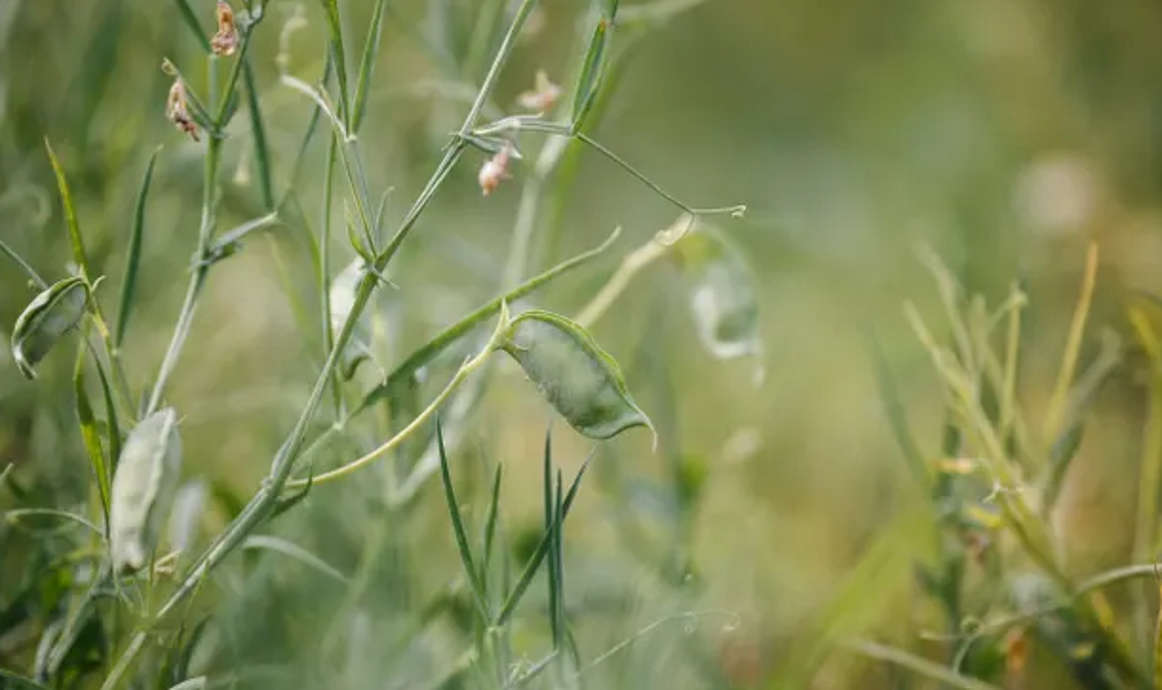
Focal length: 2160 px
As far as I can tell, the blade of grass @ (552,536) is 16.1 inches from the camera.
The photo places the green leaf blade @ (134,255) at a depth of 16.9 inches.
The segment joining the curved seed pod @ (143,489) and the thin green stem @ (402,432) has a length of 2.0 inches.
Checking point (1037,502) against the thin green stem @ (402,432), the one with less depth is the thin green stem @ (402,432).
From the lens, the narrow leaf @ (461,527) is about 15.7 inches away.
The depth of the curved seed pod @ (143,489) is 14.3 inches.
